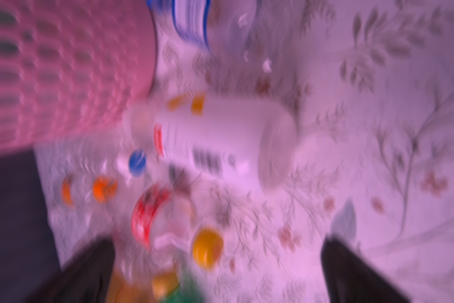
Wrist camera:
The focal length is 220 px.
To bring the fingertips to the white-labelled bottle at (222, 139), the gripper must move 0.4 cm to the right, 1.6 cm up and 6.0 cm forward.
